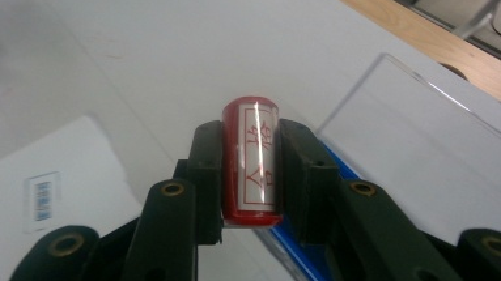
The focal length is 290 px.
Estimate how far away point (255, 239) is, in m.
0.208
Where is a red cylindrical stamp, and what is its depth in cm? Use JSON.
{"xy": [250, 113], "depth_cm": 9.6}
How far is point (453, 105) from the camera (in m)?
0.286
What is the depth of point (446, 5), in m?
1.482
